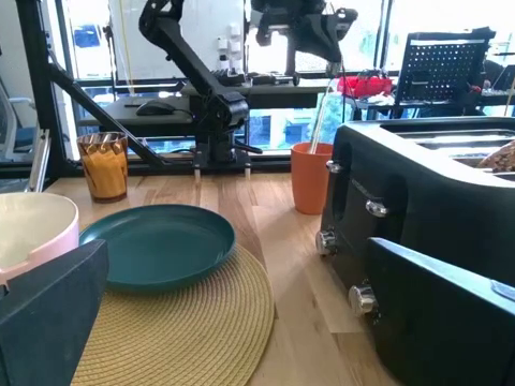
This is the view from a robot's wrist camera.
Which side of the gripper, left or right, faces away from the red cup in the camera image?
=> Left.
If the robot kept only the left half of the image, would the part of the dark teal plate near (170, 240) still be visible?
=> Yes.
